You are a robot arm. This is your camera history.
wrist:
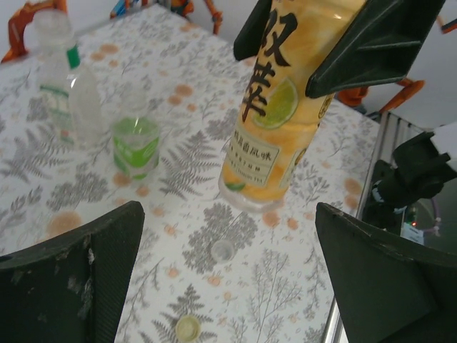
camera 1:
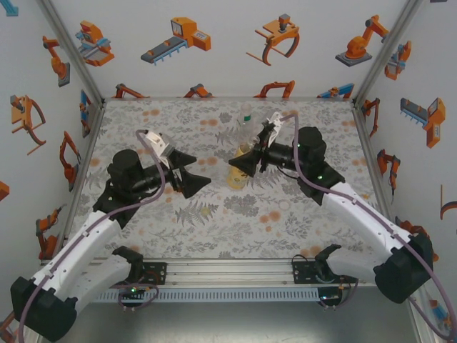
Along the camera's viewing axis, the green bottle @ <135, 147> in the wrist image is 37.0cm out.
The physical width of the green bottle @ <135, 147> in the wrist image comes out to 6.1cm.
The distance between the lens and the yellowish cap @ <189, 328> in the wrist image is 34.6cm.
